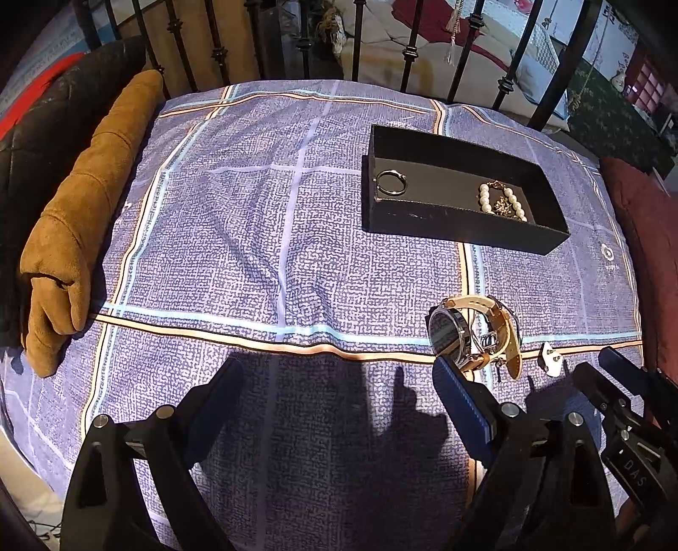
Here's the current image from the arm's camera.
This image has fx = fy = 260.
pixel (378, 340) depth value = 17.4 centimetres
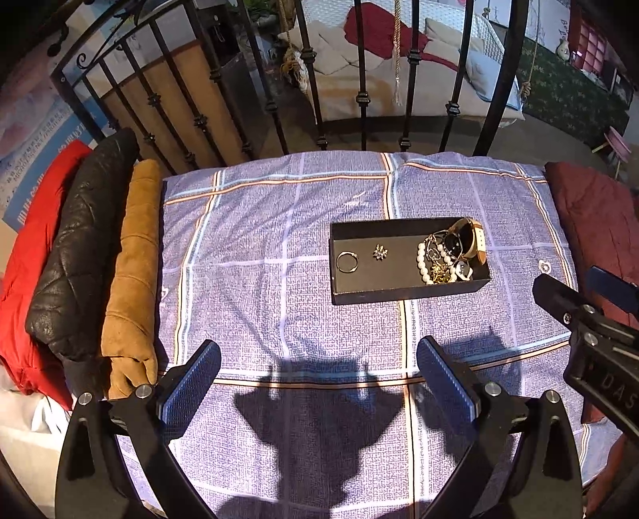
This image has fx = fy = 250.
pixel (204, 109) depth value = 52.2 centimetres
